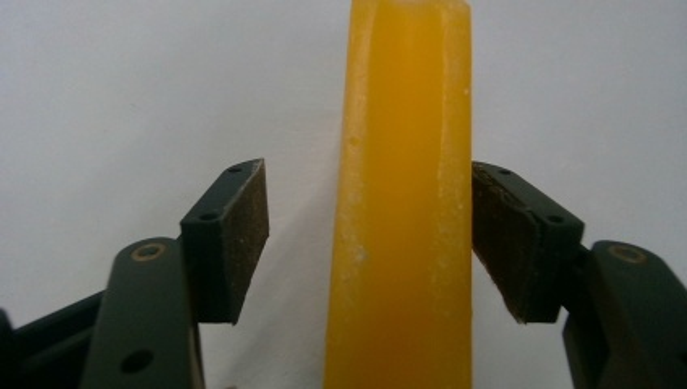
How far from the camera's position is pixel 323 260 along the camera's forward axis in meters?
0.140

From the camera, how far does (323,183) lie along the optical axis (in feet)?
0.481

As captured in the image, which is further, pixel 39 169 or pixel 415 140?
pixel 39 169

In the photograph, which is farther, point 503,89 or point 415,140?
point 503,89

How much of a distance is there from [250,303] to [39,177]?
0.338ft

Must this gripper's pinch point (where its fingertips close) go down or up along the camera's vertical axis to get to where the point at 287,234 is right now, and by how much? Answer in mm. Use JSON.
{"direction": "down", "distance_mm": 21}

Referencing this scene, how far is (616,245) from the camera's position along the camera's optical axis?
0.073m

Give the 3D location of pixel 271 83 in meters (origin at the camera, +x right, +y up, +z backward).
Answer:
(-0.032, 0.049, -0.155)

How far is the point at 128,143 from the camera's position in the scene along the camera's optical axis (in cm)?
14.8

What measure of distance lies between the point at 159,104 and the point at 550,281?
0.516 feet

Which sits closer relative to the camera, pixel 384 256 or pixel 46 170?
pixel 384 256

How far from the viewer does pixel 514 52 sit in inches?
6.29

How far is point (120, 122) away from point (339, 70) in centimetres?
9.7

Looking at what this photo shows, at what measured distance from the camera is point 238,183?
88mm

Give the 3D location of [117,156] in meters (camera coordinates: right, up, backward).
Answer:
(-0.095, 0.016, -0.147)

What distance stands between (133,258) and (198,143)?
0.089m

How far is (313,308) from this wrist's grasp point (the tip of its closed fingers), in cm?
5.9

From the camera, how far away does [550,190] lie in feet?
0.484

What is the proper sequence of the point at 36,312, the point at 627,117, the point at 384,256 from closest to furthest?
the point at 384,256, the point at 36,312, the point at 627,117

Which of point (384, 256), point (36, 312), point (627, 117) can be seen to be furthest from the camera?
point (627, 117)

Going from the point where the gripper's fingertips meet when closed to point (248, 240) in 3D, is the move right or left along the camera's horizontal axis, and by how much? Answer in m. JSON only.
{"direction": "left", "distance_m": 0.029}

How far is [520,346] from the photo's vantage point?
0.442ft

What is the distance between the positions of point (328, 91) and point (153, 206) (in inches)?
3.46

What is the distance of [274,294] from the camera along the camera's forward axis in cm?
13.7

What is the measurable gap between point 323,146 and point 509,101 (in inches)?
3.35

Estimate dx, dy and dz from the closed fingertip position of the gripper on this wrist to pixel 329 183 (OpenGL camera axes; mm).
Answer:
(-11, 0, -39)

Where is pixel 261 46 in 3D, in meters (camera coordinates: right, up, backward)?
(-0.037, 0.067, -0.159)
